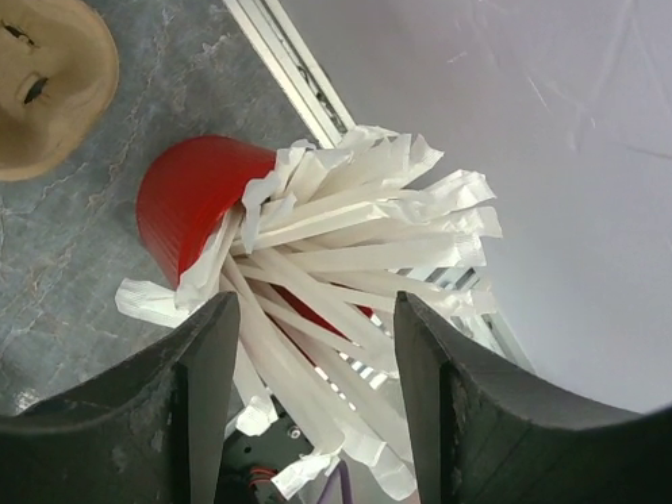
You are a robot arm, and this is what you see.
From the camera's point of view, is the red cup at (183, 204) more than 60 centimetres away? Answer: no
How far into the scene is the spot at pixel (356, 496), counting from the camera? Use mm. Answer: Around 537 millimetres.
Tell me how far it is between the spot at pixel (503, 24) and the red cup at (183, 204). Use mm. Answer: ~180 millimetres
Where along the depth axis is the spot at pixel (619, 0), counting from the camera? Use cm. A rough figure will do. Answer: Approximately 20 centimetres.
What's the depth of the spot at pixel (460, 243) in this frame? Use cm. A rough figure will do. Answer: I'd say 21 centimetres.
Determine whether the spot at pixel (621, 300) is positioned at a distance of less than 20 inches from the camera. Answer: yes
